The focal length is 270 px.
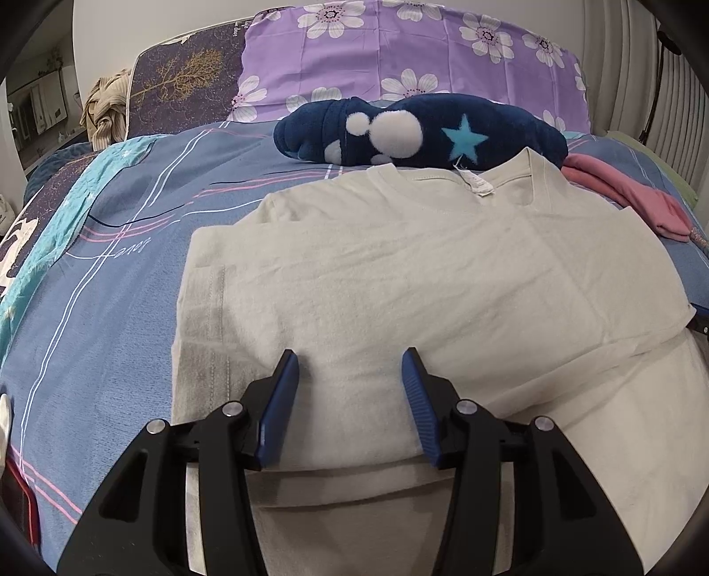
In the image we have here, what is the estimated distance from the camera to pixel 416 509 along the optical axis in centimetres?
7.3

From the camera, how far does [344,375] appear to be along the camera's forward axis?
4.27 inches

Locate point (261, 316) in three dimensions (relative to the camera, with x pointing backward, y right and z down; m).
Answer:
(-0.127, -0.044, 0.013)

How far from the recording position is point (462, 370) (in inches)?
4.24

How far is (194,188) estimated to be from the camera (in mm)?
320

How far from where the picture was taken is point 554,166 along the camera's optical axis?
0.224 meters

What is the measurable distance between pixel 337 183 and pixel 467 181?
120mm

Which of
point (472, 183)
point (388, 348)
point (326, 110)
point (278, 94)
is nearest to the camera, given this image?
point (388, 348)

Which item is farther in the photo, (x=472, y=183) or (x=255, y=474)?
(x=472, y=183)

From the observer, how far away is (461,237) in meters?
0.164

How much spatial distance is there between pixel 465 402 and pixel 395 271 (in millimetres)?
85

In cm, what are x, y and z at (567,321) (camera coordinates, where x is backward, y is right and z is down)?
(-11.3, 11.8, 1.8)

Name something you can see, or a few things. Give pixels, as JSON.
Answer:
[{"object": "blue striped bedspread", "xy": [102, 337]}]

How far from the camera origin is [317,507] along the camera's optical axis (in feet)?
0.246

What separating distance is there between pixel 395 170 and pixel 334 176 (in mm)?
59

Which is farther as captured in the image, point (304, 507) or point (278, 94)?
point (278, 94)

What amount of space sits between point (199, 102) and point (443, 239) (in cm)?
98.0

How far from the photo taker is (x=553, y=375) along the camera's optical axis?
0.095 meters
